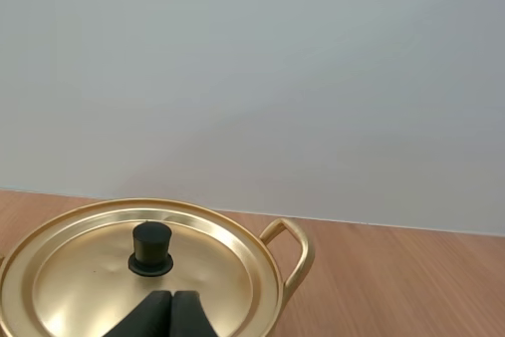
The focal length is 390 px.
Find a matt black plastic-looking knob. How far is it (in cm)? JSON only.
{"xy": [150, 261], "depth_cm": 22.9}
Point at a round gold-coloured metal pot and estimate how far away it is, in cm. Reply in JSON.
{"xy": [66, 288], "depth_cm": 22.1}
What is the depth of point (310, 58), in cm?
36.4
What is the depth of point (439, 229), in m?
0.469
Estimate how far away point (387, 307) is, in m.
0.340
